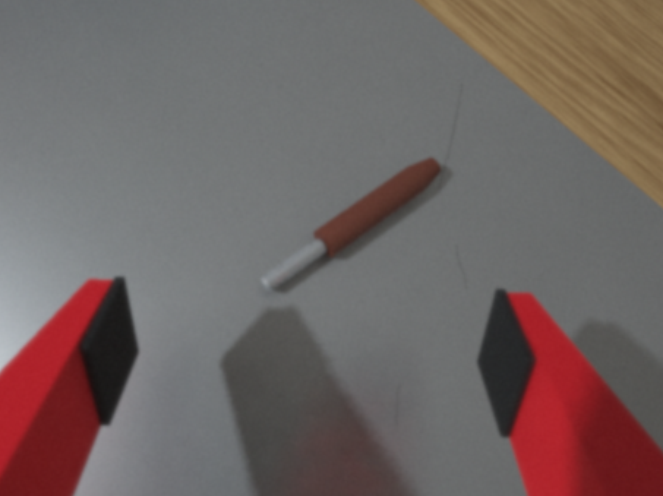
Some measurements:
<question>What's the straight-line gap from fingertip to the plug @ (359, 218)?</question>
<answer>1.7 inches.</answer>
